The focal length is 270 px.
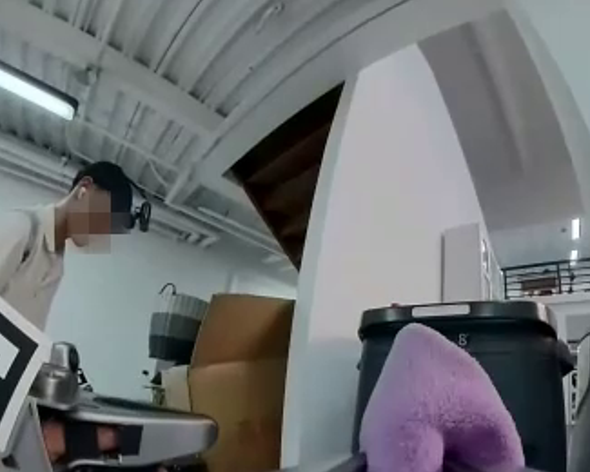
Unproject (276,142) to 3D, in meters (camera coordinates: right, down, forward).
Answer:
(-0.151, -0.687, 2.168)

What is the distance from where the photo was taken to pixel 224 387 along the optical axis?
0.82m

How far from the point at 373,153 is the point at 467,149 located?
265.4cm

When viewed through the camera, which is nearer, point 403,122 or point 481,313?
point 481,313

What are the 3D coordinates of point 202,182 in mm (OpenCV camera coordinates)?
(-815, -479, 2619)

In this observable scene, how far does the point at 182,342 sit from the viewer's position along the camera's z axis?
5.521 feet

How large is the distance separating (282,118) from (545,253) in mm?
5268

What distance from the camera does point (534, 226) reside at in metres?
3.71

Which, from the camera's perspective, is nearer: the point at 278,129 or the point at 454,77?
the point at 278,129

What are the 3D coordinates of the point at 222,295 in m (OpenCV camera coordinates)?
(-0.197, 0.148, 0.759)

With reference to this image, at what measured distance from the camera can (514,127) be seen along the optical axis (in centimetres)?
263.6

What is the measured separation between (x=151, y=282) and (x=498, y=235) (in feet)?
17.87

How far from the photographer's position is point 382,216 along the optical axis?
4.046 ft

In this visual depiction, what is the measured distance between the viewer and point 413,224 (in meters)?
1.42

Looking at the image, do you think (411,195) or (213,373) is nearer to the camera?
(213,373)

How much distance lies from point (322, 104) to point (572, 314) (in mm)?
4797

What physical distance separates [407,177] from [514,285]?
14.972 ft

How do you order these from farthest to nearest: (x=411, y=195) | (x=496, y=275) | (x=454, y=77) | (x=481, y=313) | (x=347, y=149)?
(x=454, y=77)
(x=496, y=275)
(x=411, y=195)
(x=347, y=149)
(x=481, y=313)

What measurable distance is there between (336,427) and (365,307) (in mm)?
455

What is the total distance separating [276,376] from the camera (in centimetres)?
93.2

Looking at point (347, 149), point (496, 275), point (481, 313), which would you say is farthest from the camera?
point (496, 275)

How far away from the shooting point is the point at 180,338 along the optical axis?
168.4cm

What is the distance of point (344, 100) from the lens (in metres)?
1.36
